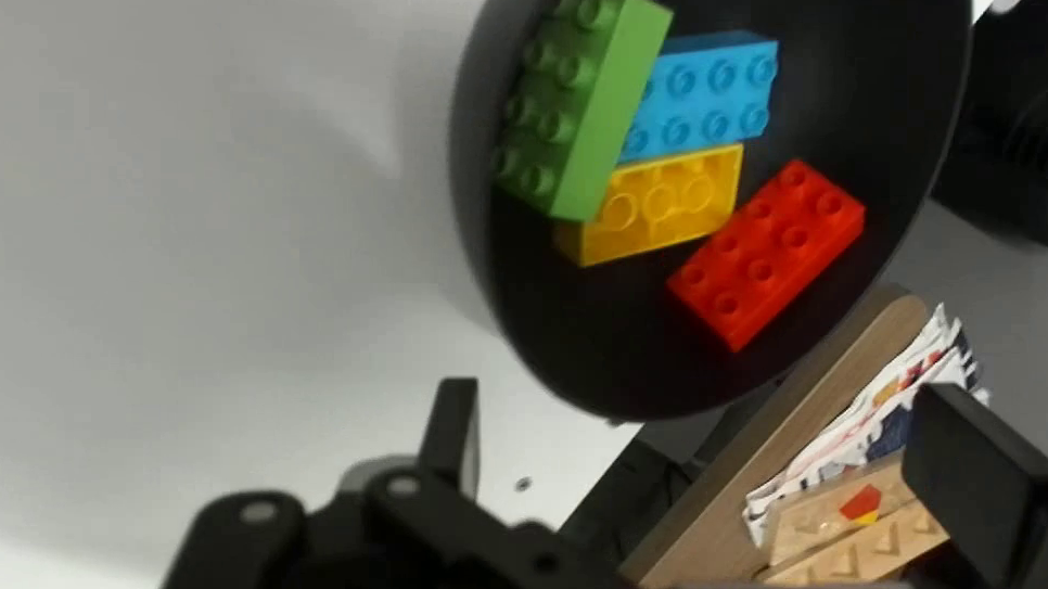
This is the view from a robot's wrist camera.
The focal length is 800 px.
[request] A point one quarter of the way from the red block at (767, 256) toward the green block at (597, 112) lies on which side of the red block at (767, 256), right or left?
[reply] Left.
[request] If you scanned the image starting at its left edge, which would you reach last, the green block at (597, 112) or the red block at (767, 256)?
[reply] The red block.
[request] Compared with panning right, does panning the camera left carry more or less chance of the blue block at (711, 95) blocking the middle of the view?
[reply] Less.
